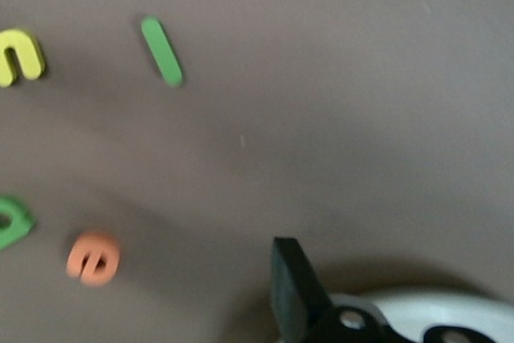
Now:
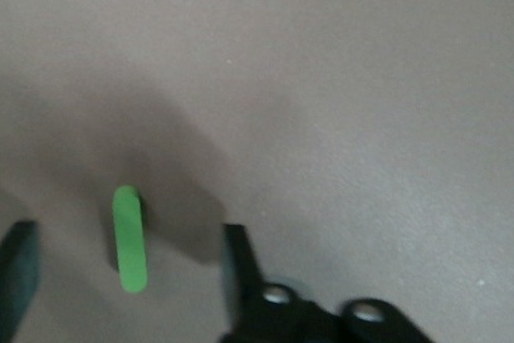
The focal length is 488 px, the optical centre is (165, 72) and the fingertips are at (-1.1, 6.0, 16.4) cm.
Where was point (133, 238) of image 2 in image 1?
[162, 46]
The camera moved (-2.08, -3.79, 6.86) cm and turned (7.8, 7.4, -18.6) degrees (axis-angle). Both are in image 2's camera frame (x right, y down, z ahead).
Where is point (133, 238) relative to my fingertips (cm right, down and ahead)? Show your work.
In image 1: (162, 46)
Lens distortion: small
Corrected for the turn = (162, 46) rotated by (-7.8, -7.4, 18.6) degrees = (97, 102)
Disparity in y = 102 - 238 = -136 px
Pixels from centre = 102 - 72 = 30 px
Depth = (focal length * move down - pixels from centre * move ahead) / disparity = (488 * (-3.79) - 30 * 6.86) / (-136) = (-1849.52 - 205.8) / (-136) = -2055.32 / (-136) = 15.1 cm
Right of the camera = (x - centre x) * depth / focal length = (133 - 165) * 15.1 / 488 = -1.0 cm
Down from the camera = (y - centre y) * depth / focal length = (238 - 72) * 15.1 / 488 = 5.1 cm
From the fingertips = (right, down, depth) - fingertips = (-1.0, 5.1, 15.1) - (-1.1, 6.0, 16.4) = (0.1, -0.9, -1.3) cm
Would the fingertips close on that exact spot? yes
